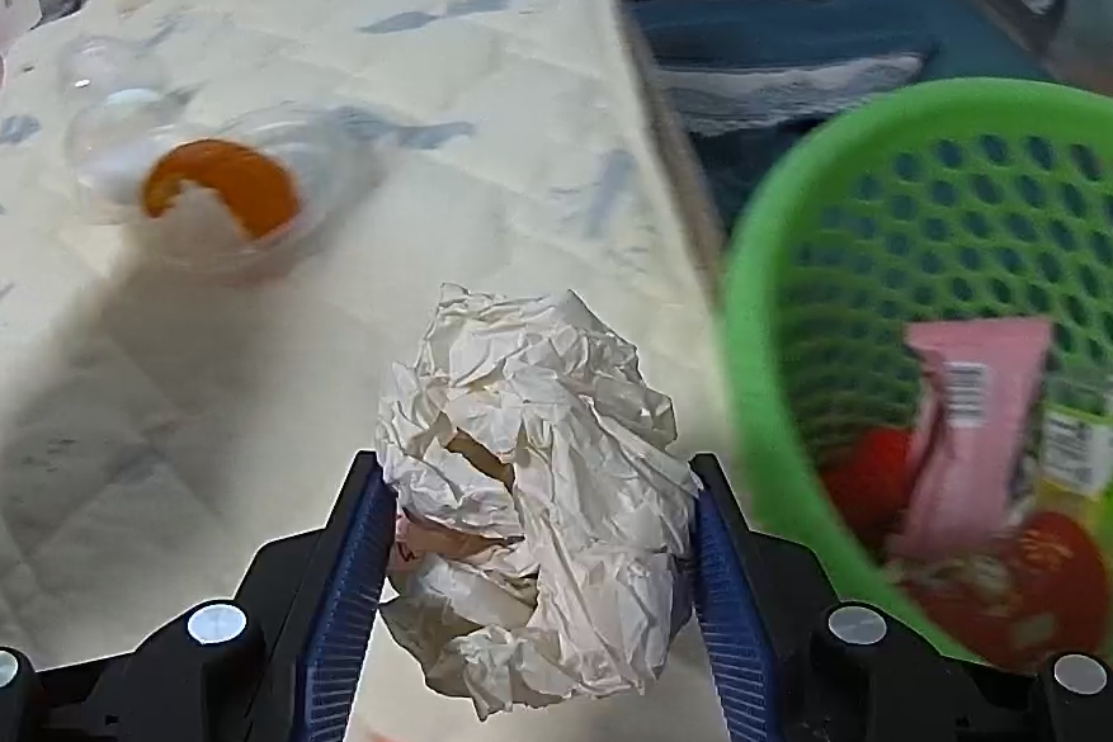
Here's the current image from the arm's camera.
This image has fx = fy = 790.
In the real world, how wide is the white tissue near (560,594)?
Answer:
4.1cm
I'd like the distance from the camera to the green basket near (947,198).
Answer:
30.4cm
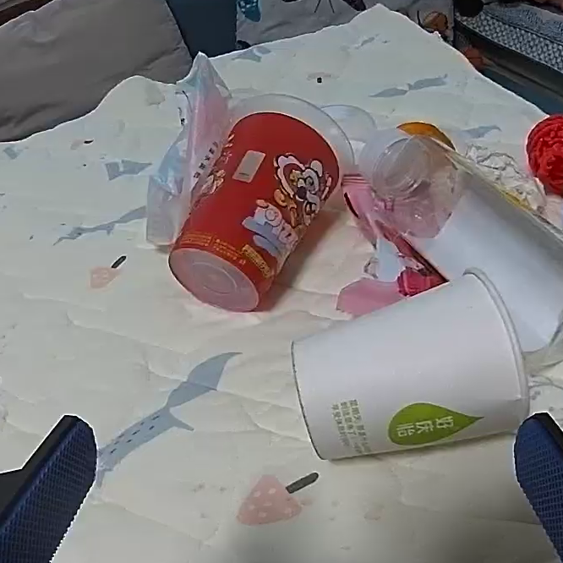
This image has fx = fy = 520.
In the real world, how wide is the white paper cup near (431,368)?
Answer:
5.6cm
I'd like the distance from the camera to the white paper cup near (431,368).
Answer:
18.2cm
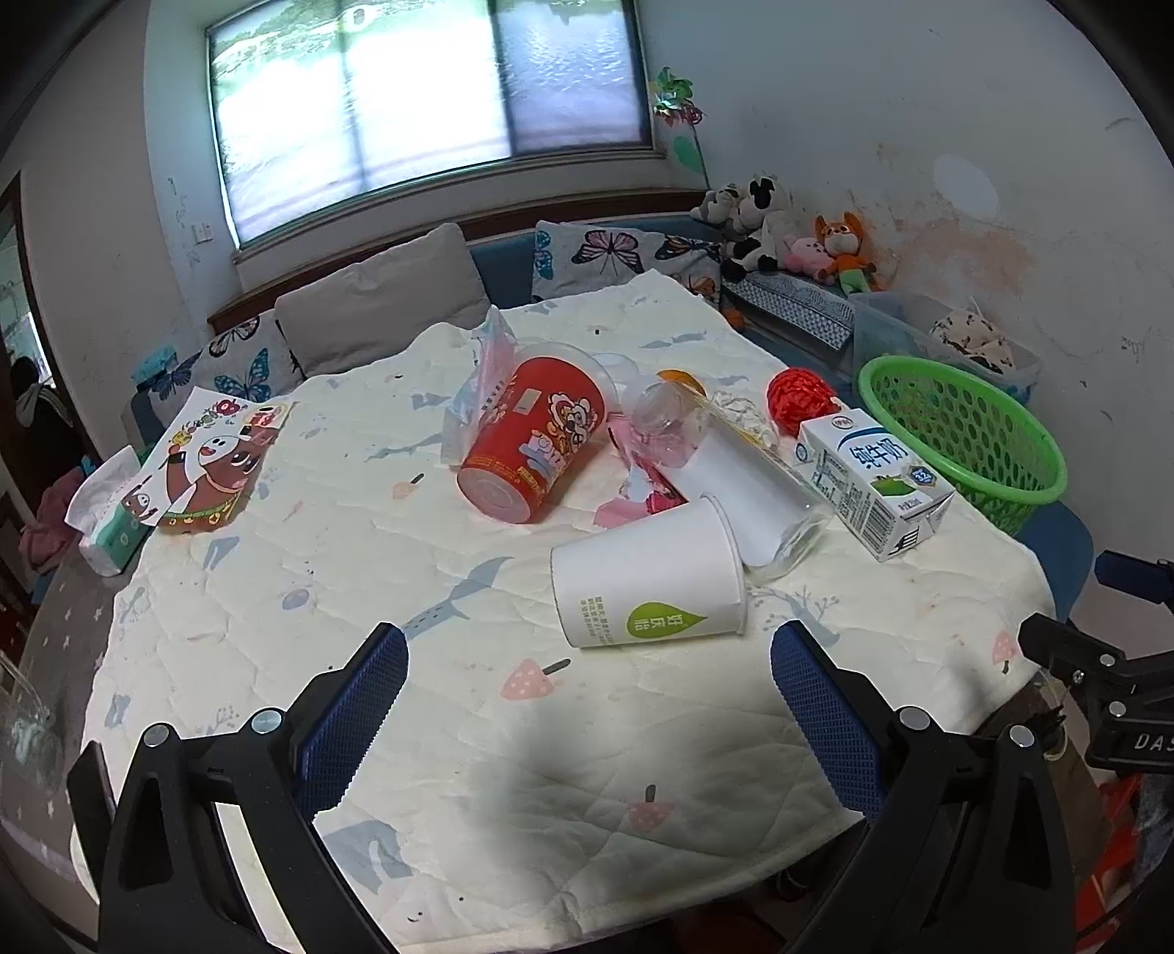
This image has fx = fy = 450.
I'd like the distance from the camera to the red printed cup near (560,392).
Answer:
30.1cm
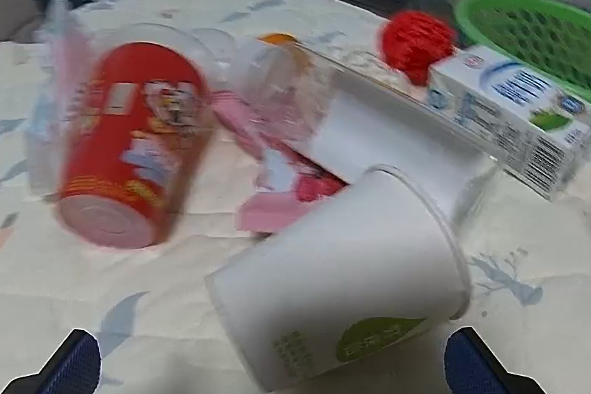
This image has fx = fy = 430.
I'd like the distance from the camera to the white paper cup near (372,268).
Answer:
13.9cm
